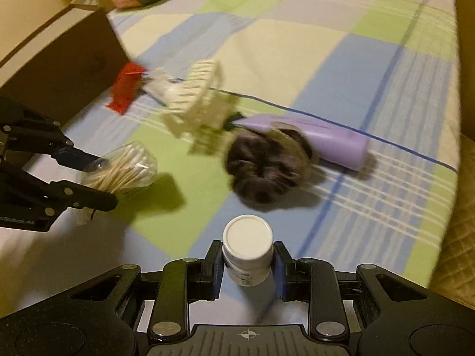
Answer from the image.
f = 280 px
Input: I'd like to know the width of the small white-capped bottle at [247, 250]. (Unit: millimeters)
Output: 23mm
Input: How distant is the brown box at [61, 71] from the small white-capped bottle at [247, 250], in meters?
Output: 0.37m
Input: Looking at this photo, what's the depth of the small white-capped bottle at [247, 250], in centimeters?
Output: 12cm
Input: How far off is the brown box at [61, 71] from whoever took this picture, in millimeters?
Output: 303mm
